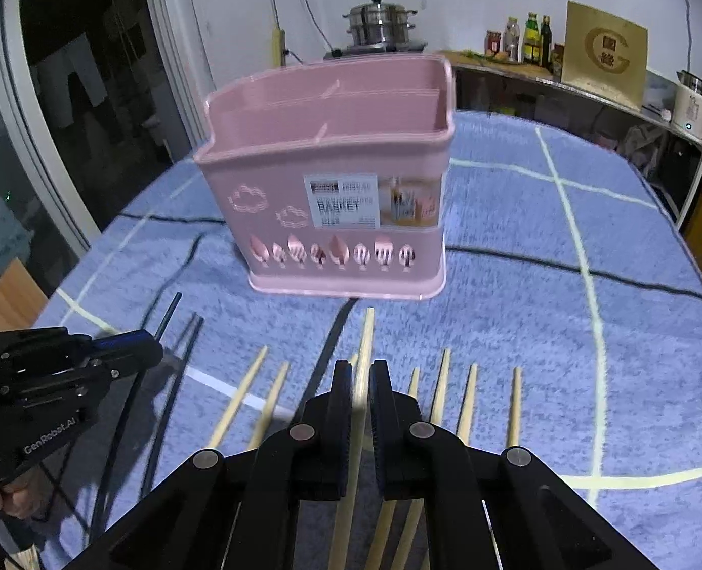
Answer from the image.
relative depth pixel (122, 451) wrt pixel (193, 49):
-24.3 in
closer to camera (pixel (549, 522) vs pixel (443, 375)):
pixel (549, 522)
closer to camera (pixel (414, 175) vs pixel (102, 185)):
pixel (414, 175)
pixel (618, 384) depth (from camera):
5.1 in
